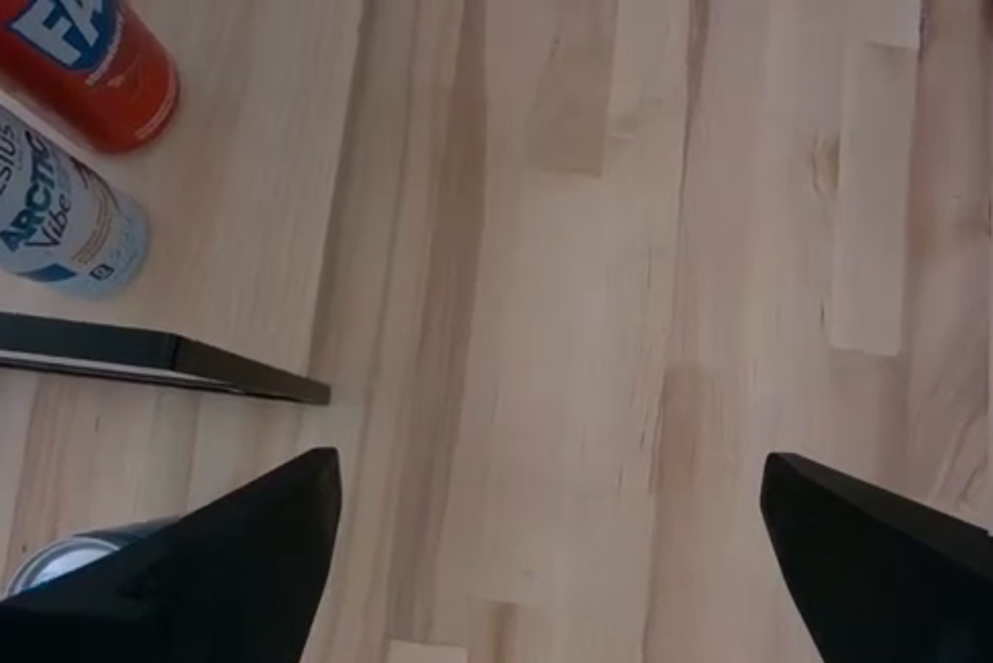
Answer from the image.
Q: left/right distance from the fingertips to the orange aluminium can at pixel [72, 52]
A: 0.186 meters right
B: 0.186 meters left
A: B
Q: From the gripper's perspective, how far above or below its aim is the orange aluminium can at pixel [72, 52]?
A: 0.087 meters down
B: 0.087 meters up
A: B
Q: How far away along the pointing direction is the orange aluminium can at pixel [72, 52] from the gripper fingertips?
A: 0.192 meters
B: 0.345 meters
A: A
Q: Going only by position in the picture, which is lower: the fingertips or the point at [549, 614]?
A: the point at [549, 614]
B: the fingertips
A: A
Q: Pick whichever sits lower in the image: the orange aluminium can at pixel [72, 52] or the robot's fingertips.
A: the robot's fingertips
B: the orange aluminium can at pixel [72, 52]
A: A
